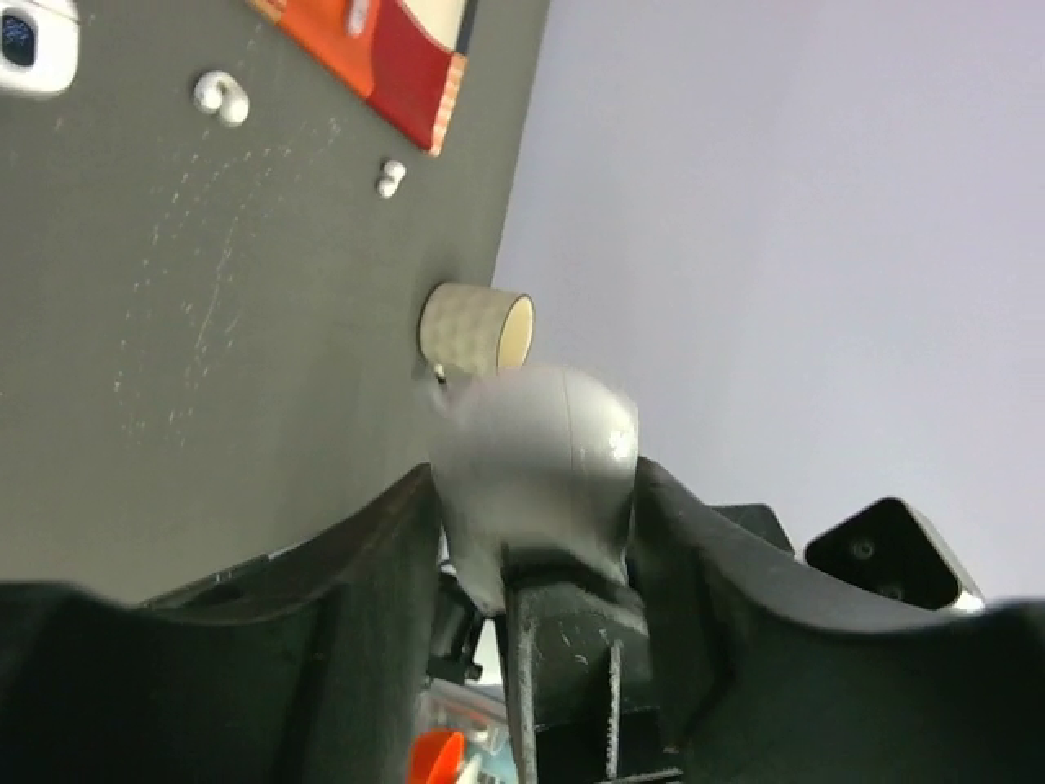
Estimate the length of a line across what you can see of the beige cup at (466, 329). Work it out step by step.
Physical size ≈ 11.5 cm
Edge pixels: (418, 329), (533, 329)
Apparent size = 533 − 418 = 115 px
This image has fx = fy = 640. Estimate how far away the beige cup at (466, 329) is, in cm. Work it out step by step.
Depth = focal length × physical size / apparent size = 640 × 11.5 / 115 = 64.0 cm
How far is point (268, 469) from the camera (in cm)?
45.4
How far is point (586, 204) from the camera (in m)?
0.768
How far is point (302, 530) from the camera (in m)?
0.510
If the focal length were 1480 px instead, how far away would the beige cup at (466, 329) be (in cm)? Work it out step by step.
Depth = focal length × physical size / apparent size = 1480 × 11.5 / 115 = 148.0 cm
